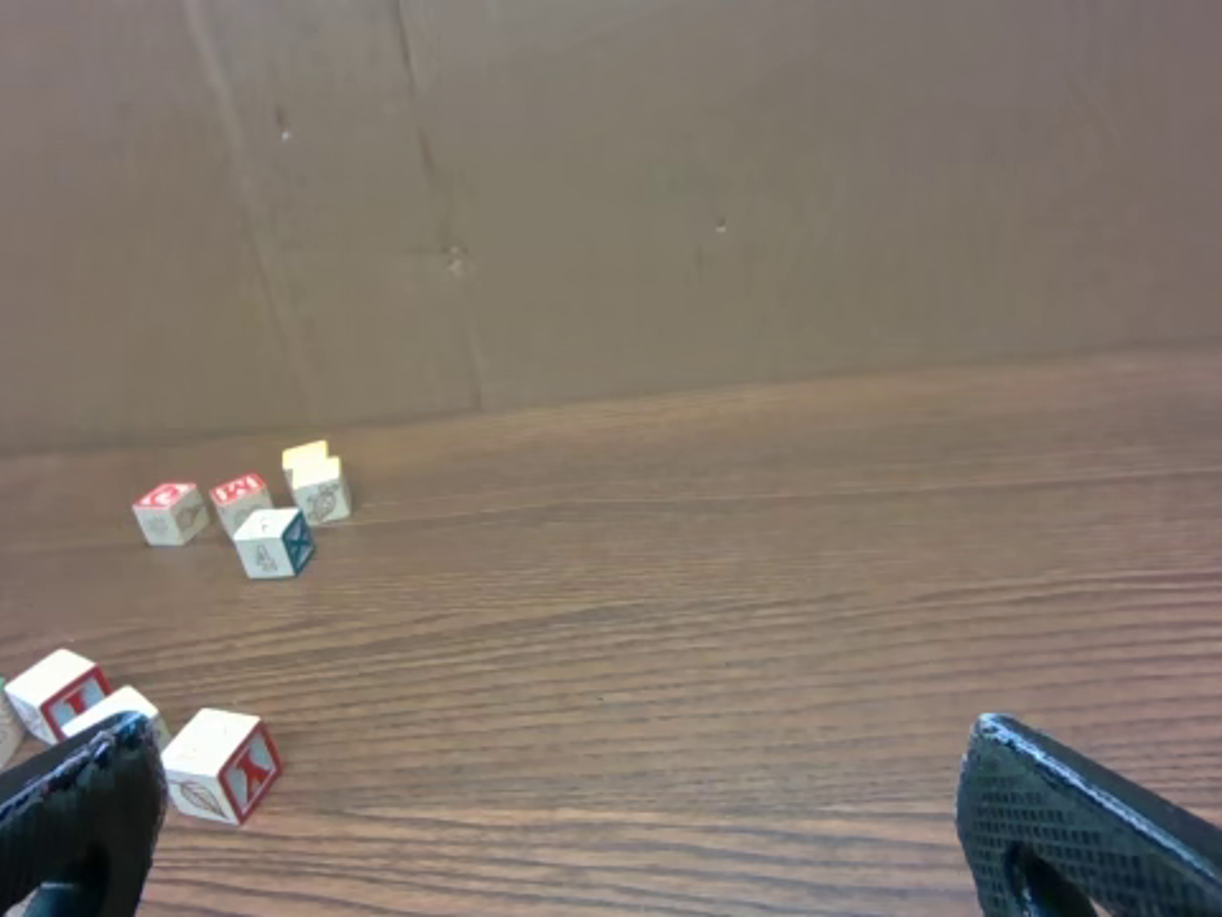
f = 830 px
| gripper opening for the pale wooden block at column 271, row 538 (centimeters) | 4 |
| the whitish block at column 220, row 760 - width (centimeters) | 4 |
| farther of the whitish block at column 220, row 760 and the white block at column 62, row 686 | white block |
